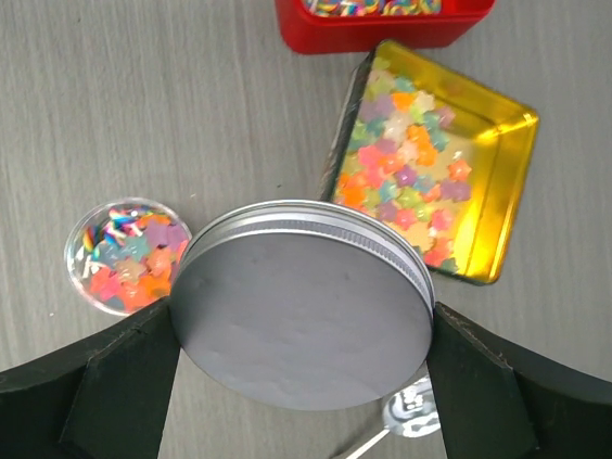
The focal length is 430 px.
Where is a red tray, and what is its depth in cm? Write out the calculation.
Location: (386, 35)
Opposite edges: (280, 27), (471, 27)
Size in pixels = 471 - 280 = 191 px
Physical size ≈ 17.5 cm
Distance = focal length * physical size / size in pixels = 430 * 17.5 / 191 = 39.4 cm
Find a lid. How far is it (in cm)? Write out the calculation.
Location: (301, 309)
Opposite edges: (172, 288), (432, 321)
Size in pixels = sqrt((432 - 172)^2 + (321 - 288)^2) = 262 px
Physical size ≈ 7.7 cm
Distance = focal length * physical size / size in pixels = 430 * 7.7 / 262 = 12.6 cm
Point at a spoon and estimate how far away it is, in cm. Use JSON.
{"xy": [403, 412], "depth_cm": 37.6}
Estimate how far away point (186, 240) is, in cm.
32.0
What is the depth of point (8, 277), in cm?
32.0
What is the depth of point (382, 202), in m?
0.392
